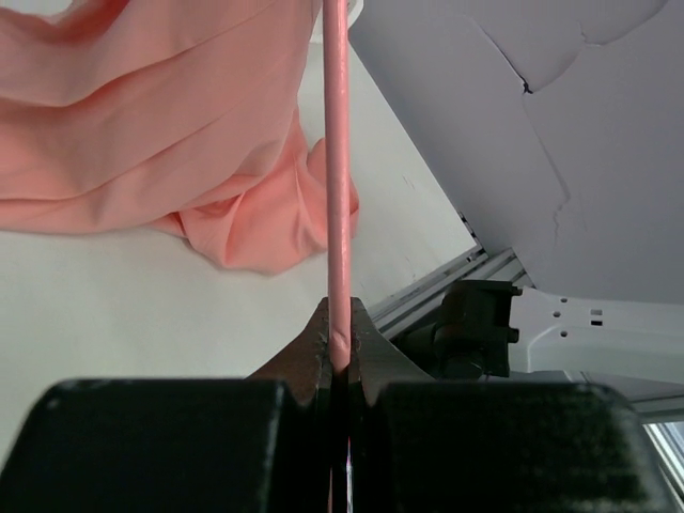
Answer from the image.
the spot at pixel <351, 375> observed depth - 84 mm
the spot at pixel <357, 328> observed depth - 113 mm
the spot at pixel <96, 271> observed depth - 348 mm
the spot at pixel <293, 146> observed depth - 453 mm
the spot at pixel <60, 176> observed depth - 308 mm
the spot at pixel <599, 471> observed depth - 30 mm
